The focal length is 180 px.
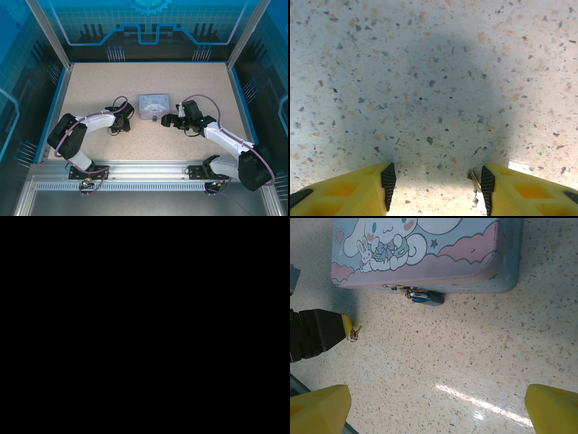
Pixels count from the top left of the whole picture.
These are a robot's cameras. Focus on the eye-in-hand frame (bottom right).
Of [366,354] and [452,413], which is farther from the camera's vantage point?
[366,354]

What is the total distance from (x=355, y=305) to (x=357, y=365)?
10.0 centimetres

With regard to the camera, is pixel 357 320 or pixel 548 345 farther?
pixel 357 320

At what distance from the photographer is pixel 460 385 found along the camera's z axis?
0.182 m

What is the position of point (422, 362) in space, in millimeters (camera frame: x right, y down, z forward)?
(-15, 42, 211)

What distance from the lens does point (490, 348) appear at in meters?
0.164

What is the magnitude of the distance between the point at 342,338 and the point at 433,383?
0.155m

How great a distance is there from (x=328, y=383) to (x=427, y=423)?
0.828 ft

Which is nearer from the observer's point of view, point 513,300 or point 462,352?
point 513,300

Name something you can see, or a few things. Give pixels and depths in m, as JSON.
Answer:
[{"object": "padlock", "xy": [425, 298], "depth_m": 0.173}]

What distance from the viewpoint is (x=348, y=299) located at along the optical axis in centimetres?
30.7

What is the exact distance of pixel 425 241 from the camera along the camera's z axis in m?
0.114

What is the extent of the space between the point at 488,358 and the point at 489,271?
9.4 centimetres

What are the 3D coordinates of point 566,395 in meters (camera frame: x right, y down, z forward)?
(0.057, 0.029, 0.075)

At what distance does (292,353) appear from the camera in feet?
0.692

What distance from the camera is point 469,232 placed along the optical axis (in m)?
0.096

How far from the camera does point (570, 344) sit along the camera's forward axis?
0.424 feet

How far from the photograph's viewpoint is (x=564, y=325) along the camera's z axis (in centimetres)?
13.1
